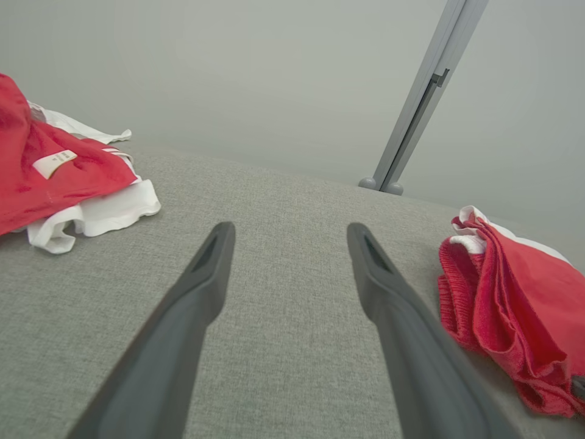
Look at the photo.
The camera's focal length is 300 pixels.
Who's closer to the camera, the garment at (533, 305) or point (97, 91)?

The closer one is the garment at (533, 305).

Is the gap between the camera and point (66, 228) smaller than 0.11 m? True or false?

False

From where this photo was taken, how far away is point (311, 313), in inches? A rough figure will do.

Somewhere near 9 in.

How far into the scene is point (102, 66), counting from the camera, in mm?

594 mm from the camera.

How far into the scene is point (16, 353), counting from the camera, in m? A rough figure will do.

Approximately 0.16 m.

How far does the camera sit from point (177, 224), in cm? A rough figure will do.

I'd say 27 cm.

